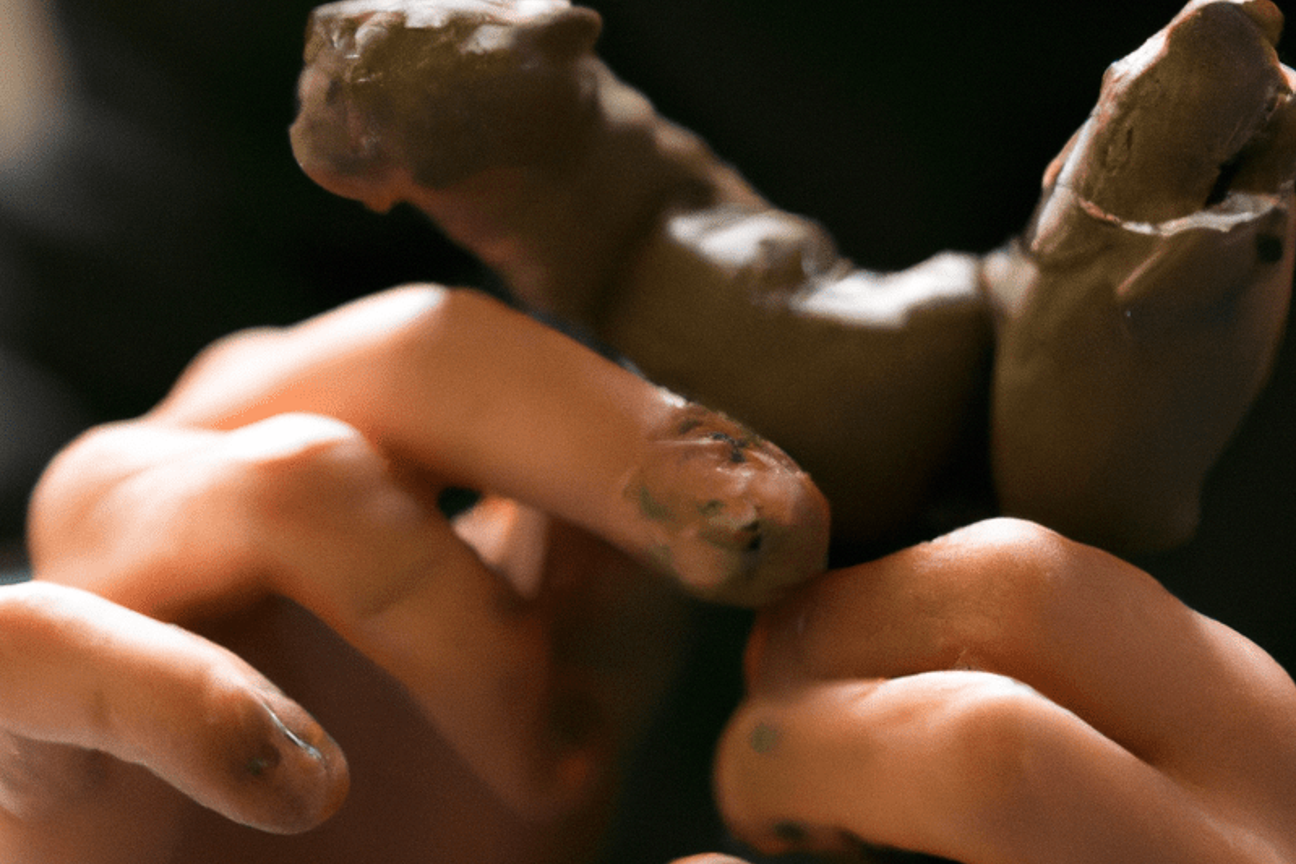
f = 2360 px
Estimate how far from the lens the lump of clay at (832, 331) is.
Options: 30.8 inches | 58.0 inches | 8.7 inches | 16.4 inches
8.7 inches
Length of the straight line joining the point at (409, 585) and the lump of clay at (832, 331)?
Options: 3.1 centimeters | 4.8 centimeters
4.8 centimeters
